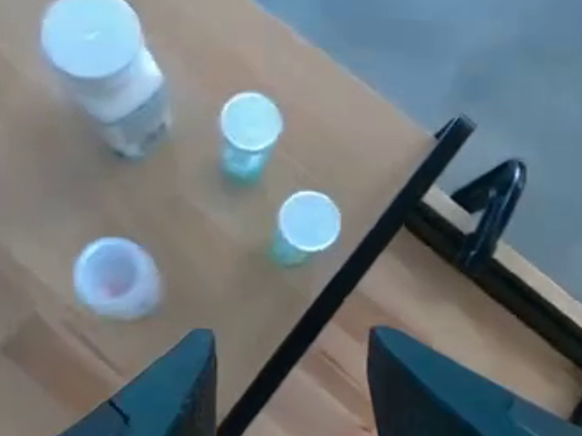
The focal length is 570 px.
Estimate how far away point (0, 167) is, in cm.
29.9
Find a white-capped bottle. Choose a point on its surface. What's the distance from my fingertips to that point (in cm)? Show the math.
Where the fingertips would meet: at (301, 350), depth ≈ 10.9 cm
White-capped bottle: at (92, 43), depth ≈ 22.5 cm
Ahead = object depth - fingertip depth = 22.5 - 10.9 = 11.6 cm
Right of the fingertips ≈ -7.2 cm
Down from the fingertips ≈ -10.2 cm
Total distance = sqrt(ahead^2 + right^2 + down^2) = sqrt(11.6^2 + (-7.2)^2 + (-10.2)^2) = 17.0 cm
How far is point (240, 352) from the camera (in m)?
0.291
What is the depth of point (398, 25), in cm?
142.6
